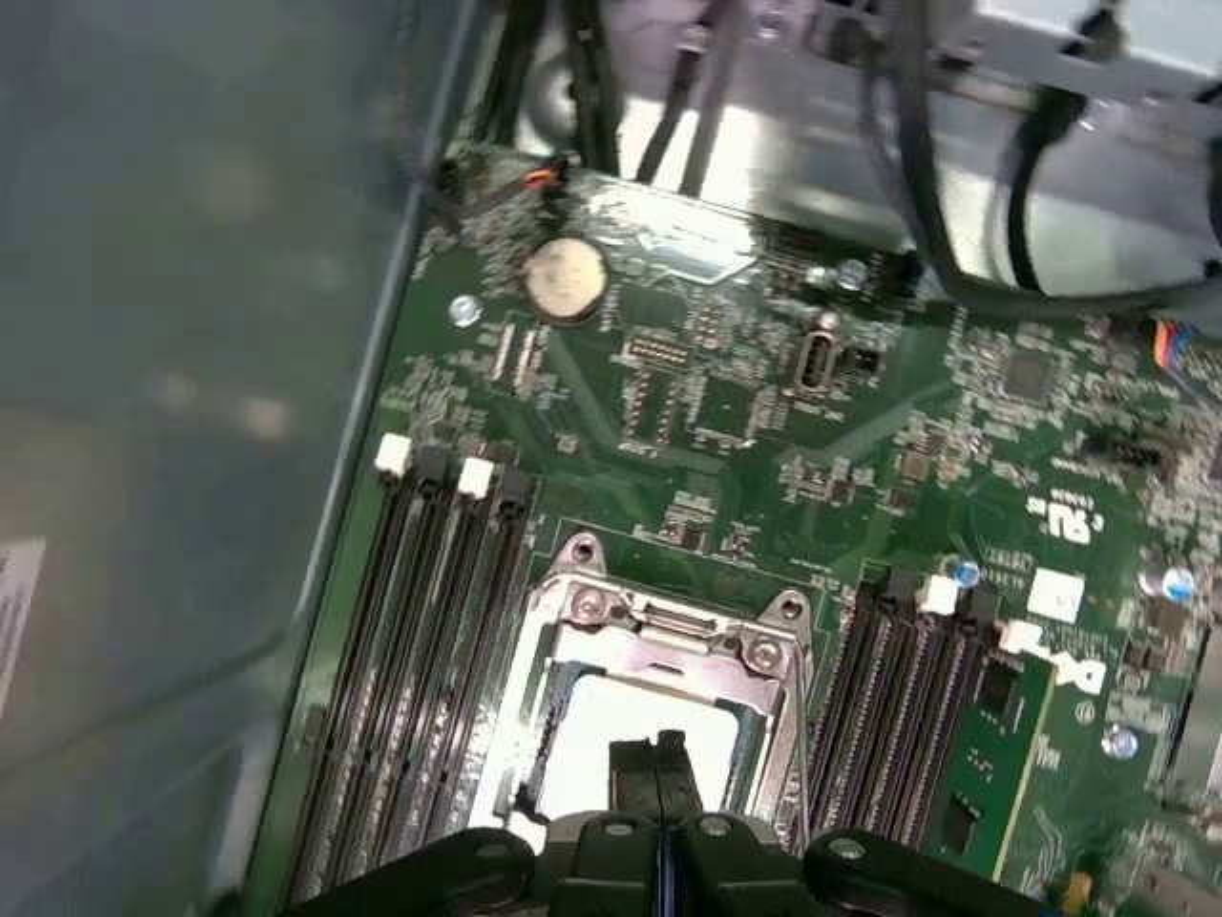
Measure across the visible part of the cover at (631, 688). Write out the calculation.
Actual span ≈ 7.8 cm
Opposite edges: (504, 687), (808, 690)
Apparent span = √((808 − 504)² + (690 − 687)²) = 304 px
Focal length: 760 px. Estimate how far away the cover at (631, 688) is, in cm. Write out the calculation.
Distance from the camera = focal length × actual span ÷ apparent span = 760 × 7.8 ÷ 304 = 19.5 cm
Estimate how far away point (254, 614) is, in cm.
16.5
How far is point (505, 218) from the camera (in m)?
0.198
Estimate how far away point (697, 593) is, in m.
0.197
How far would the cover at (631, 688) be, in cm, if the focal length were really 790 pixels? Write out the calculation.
Distance from the camera = focal length × actual span ÷ apparent span = 790 × 7.8 ÷ 304 = 20.3 cm
